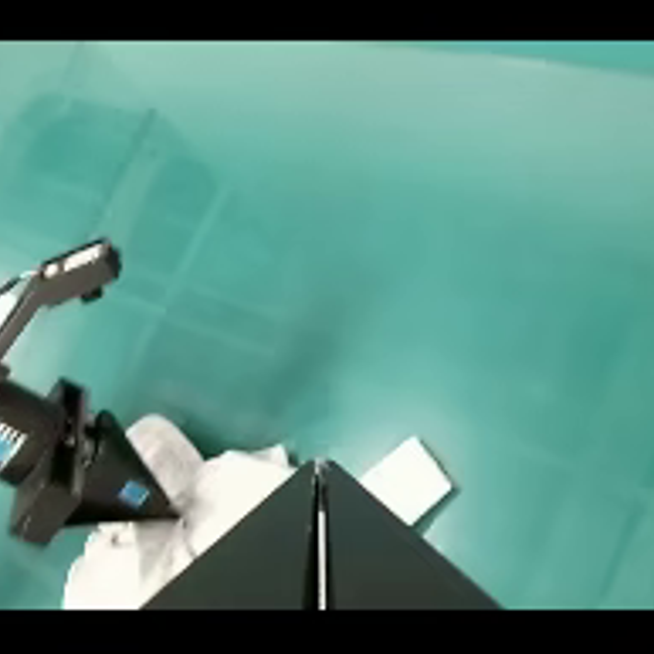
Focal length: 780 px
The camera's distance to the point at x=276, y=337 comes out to 61.5 cm.
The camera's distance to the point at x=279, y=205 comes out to 65.7 cm.
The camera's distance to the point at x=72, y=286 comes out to 46.2 cm.
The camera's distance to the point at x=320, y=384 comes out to 58.6 cm.
